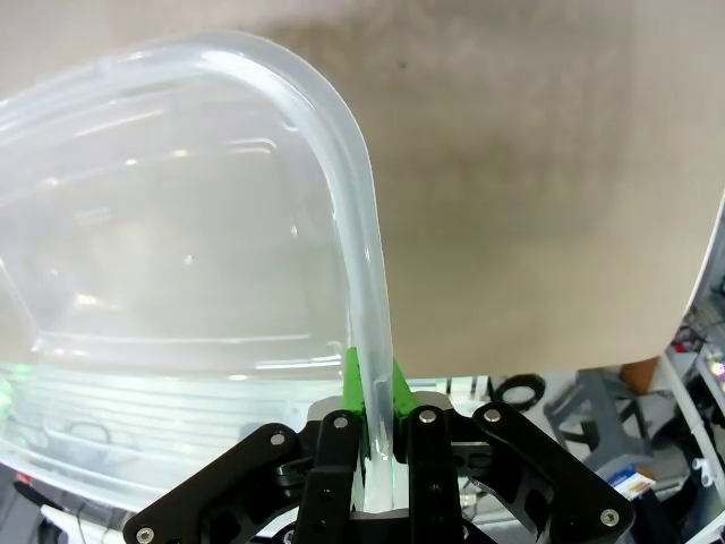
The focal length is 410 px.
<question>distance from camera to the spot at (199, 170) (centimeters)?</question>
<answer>18.1 cm</answer>
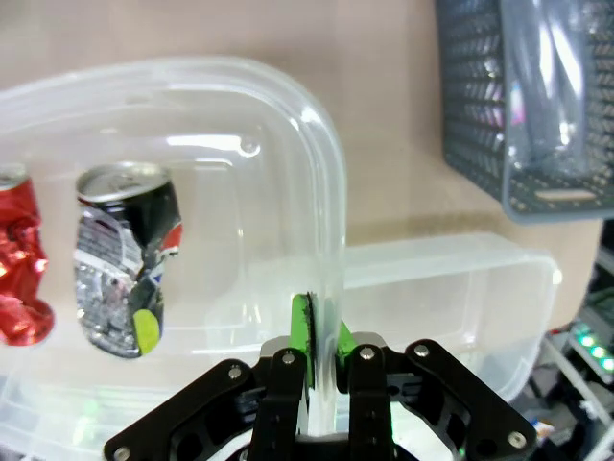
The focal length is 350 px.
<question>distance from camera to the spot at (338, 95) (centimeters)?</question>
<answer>29.6 cm</answer>
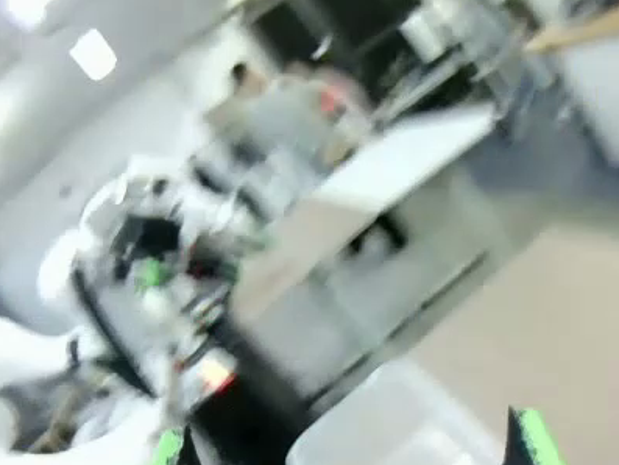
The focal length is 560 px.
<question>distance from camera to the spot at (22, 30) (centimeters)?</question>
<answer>276.1 cm</answer>
